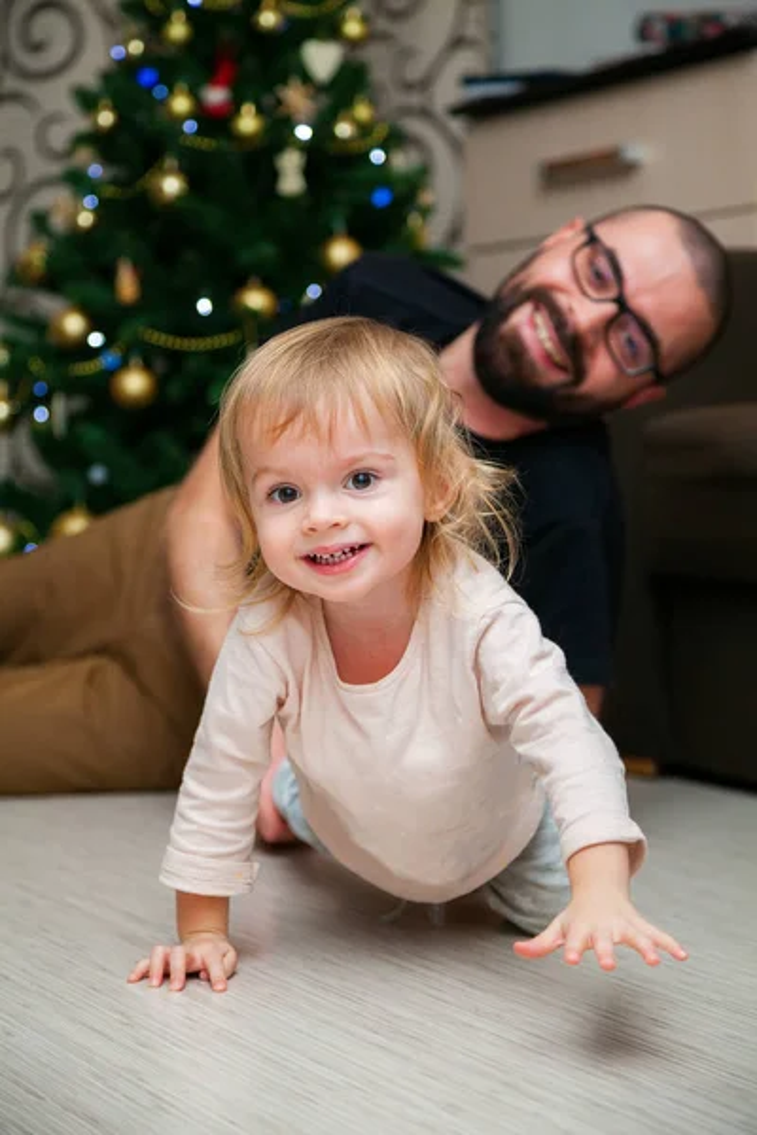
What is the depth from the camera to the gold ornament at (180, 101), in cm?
249.6
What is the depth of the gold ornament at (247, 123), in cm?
248.8
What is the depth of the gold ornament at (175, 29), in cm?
254.9
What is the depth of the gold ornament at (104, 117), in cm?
256.4
